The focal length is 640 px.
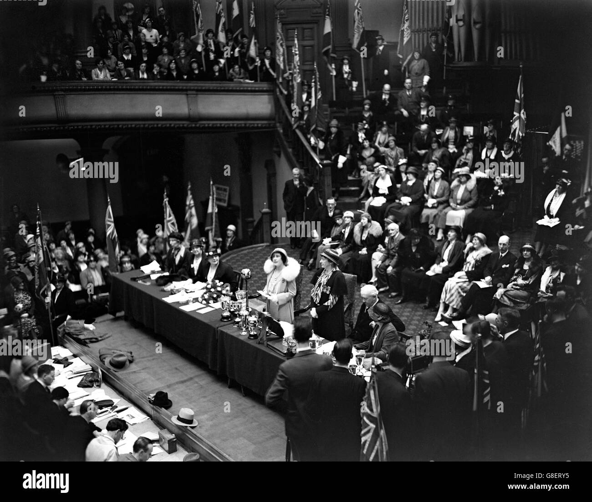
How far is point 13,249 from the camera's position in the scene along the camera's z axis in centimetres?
1038

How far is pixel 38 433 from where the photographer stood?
6.25 meters

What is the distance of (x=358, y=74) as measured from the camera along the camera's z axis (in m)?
14.7

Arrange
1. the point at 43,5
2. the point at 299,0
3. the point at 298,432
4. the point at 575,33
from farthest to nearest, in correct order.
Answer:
the point at 299,0 > the point at 43,5 > the point at 575,33 > the point at 298,432

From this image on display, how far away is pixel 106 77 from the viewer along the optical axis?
13.3 metres

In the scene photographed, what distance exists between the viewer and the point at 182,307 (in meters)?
9.13

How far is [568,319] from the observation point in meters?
6.92

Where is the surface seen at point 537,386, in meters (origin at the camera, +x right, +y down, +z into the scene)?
(2.57, 1.44, 6.84)

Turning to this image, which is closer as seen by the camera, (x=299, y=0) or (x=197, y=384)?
(x=197, y=384)

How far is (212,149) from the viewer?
1731cm

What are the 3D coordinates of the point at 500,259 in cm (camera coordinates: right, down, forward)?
(289, 12, 907)

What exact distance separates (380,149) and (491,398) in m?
7.42

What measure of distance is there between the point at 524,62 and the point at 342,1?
438 cm

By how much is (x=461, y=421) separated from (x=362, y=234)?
5500 millimetres

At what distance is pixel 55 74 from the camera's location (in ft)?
41.7

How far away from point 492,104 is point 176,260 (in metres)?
7.13

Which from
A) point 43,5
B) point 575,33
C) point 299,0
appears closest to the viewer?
point 575,33

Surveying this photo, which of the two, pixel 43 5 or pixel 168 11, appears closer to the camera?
pixel 43 5

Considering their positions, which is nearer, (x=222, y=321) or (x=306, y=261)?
(x=222, y=321)

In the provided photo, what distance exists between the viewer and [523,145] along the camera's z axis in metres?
11.0

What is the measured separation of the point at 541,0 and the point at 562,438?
605 cm

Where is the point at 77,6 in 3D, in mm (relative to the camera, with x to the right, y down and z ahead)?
(-4649, -5196, 13664)

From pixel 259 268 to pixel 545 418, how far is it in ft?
21.2
